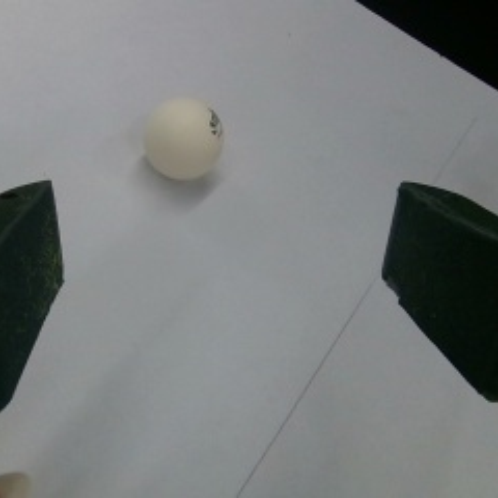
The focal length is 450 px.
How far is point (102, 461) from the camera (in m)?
0.155
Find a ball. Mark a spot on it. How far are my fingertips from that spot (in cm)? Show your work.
Where the fingertips would meet: at (214, 229), depth ≈ 10.8 cm
Ball: at (185, 140), depth ≈ 20.7 cm
Forward = object depth − fingertip depth = 20.7 − 10.8 = 9.9 cm
Right of the fingertips ≈ -0.9 cm
Down from the fingertips ≈ -4.5 cm
Distance = √(forward² + right² + down²) = √(9.9² + (-0.9)² + (-4.5)²) = 10.9 cm
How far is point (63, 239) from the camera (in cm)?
19.9
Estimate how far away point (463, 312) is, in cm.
8.5
